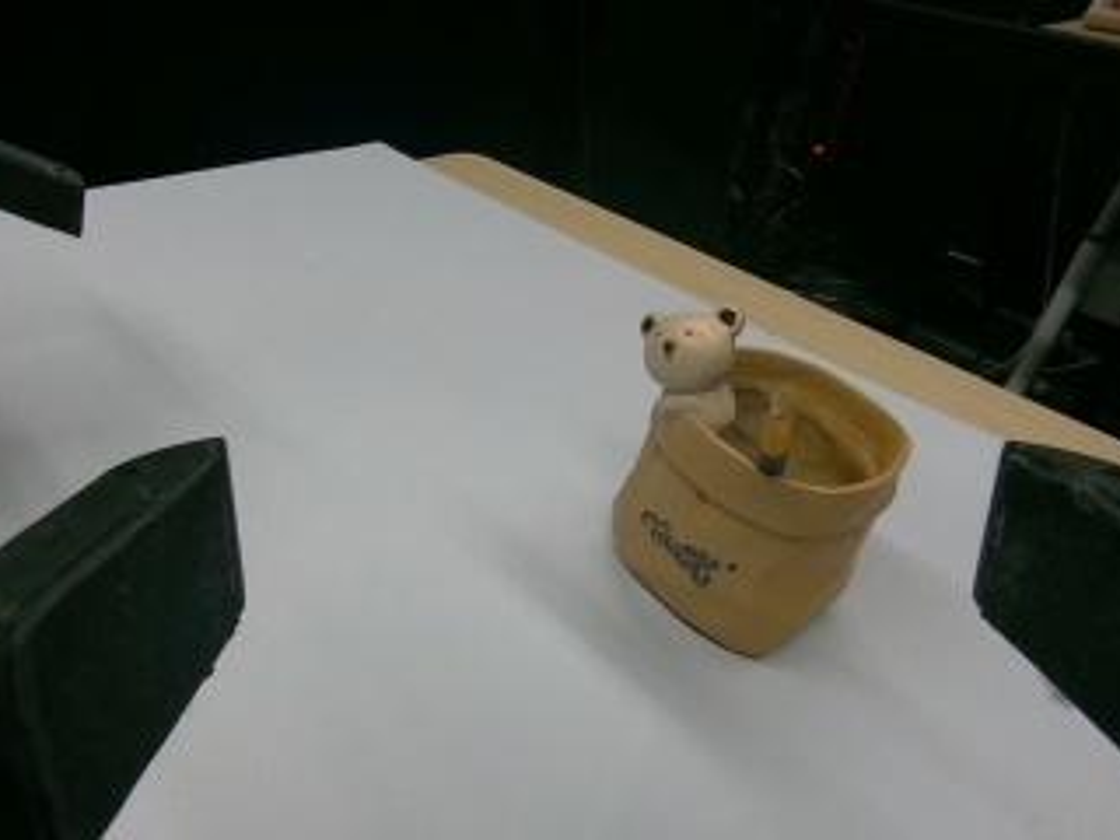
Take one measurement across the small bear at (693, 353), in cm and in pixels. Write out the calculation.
Physical size ≈ 2.8 cm
Edges: (693, 316), (693, 411)
Size in the image = 411 - 316 = 95 px
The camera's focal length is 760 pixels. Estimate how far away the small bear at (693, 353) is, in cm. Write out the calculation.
Distance from the camera = focal length * physical size / size in the image = 760 * 2.8 / 95 = 22.4 cm
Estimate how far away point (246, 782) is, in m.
0.207
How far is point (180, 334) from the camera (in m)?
0.387
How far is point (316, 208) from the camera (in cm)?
53.4
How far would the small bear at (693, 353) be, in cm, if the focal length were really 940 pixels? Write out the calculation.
Distance from the camera = focal length * physical size / size in the image = 940 * 2.8 / 95 = 27.7 cm
